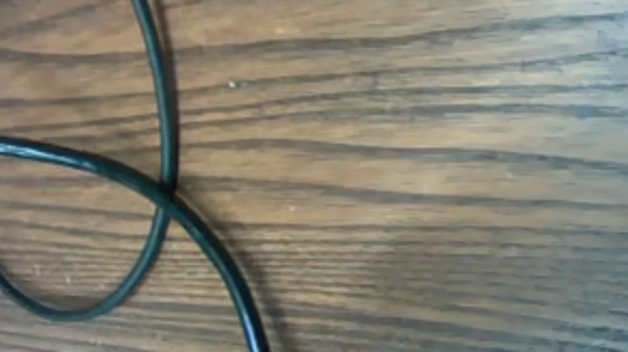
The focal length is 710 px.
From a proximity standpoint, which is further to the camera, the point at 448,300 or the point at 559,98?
the point at 448,300

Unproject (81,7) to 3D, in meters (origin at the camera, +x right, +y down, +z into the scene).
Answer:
(-0.056, -0.041, 0.191)

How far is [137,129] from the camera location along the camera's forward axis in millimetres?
189

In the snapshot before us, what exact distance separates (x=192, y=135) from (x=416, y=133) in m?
0.060

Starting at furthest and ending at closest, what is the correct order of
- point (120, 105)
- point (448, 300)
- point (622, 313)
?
point (120, 105), point (448, 300), point (622, 313)

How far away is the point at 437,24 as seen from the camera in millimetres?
140

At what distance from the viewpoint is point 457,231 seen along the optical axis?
5.71 inches

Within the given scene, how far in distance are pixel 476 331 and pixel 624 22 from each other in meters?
0.069

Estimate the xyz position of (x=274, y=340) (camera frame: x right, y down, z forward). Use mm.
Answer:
(-9, 41, 178)

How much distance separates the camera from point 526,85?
5.19 inches

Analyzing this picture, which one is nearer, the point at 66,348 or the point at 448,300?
the point at 448,300

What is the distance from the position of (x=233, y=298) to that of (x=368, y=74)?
0.066 metres

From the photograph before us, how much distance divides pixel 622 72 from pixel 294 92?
71 mm

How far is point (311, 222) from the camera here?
0.541 ft

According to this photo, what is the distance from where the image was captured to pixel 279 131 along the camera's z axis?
0.165 meters

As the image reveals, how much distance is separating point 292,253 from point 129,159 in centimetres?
5.3

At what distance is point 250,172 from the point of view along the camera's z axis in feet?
0.563

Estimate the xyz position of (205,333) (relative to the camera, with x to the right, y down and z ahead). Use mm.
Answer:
(-28, 42, 190)

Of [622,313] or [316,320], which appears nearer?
[622,313]

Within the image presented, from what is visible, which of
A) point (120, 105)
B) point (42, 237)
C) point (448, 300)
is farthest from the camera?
point (42, 237)

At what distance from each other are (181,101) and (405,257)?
68 mm

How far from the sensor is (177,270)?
0.627ft

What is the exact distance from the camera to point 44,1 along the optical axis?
197 mm
